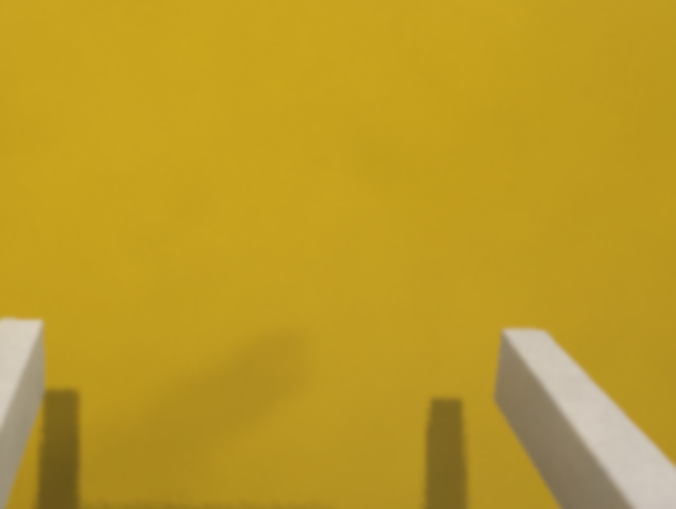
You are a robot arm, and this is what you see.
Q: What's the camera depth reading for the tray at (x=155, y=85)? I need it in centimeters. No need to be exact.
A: 12 centimetres
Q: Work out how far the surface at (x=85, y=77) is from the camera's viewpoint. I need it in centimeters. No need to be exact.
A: 12 centimetres
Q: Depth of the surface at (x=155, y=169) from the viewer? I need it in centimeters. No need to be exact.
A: 13 centimetres
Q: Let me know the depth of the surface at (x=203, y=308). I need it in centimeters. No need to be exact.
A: 14 centimetres
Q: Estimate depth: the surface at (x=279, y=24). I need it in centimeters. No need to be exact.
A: 12 centimetres
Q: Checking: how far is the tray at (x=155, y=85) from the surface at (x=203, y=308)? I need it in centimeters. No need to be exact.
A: 4 centimetres
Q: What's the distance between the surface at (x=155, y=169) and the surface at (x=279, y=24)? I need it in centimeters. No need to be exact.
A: 3 centimetres
